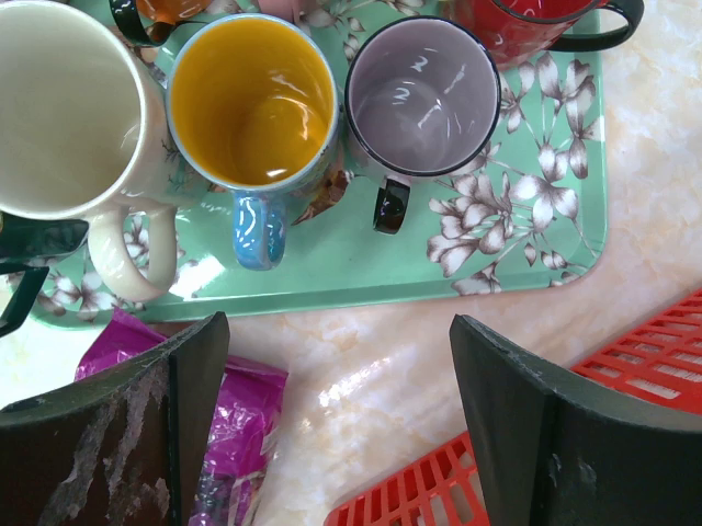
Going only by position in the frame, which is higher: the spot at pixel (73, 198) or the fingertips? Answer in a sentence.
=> In the frame, the spot at pixel (73, 198) appears higher than the fingertips.
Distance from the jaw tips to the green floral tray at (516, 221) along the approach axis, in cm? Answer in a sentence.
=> Along the tool axis, the green floral tray at (516, 221) sits beyond the tool tip by 16.2cm.
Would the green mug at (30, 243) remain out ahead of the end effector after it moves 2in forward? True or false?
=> true
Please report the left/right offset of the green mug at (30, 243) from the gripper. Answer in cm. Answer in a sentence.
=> To be in line with the green mug at (30, 243), the fingertips should slide 18.0cm to the left.
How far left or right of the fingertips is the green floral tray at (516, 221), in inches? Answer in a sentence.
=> The TCP must translate sideways to align with the green floral tray at (516, 221), by 5.3in to the right.
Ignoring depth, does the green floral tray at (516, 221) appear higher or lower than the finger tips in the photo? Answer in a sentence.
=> The green floral tray at (516, 221) is higher in the photo.
